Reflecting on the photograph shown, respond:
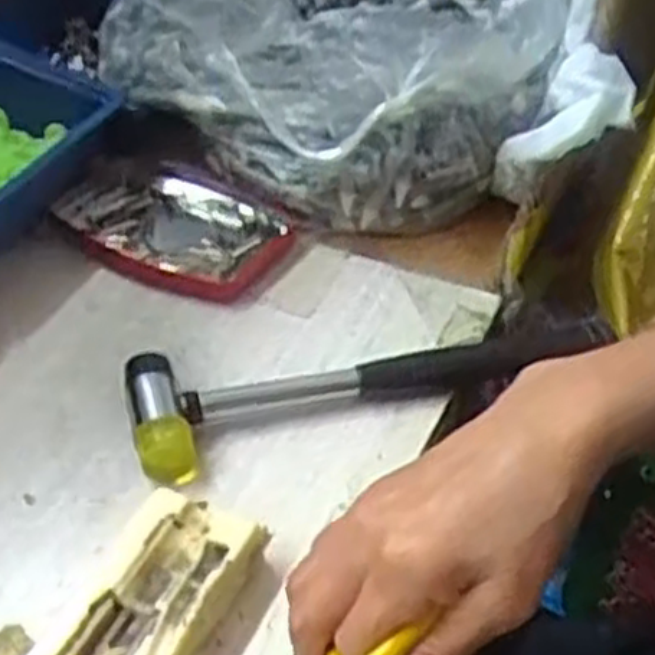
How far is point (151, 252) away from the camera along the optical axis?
54.3cm

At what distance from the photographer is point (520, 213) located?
1.780 feet

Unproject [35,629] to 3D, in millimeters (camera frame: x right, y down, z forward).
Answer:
(-107, 111, 373)

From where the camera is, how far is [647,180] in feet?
1.75

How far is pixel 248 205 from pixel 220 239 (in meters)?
0.03

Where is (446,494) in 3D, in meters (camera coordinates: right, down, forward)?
(0.039, 0.054, 0.323)

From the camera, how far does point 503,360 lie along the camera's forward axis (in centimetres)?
48.4

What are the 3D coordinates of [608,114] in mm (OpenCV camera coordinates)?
(148, -112, 531)

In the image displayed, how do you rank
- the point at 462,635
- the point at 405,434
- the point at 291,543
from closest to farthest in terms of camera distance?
the point at 462,635 → the point at 291,543 → the point at 405,434

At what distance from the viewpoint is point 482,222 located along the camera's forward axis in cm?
55.8

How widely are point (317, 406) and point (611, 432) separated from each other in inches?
6.25

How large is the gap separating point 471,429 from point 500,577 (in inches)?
2.19

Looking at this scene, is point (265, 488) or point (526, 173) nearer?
point (265, 488)

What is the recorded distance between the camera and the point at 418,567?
0.31 meters

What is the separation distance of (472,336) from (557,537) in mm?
197

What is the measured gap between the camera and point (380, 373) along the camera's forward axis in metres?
0.47

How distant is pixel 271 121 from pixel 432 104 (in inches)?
3.31

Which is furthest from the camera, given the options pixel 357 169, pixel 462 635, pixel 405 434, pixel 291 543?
pixel 357 169

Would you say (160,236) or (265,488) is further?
(160,236)

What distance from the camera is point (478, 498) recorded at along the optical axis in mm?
318

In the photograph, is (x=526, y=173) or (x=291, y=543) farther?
(x=526, y=173)

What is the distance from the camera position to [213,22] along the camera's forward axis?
1.794 ft

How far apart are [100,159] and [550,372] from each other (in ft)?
1.00
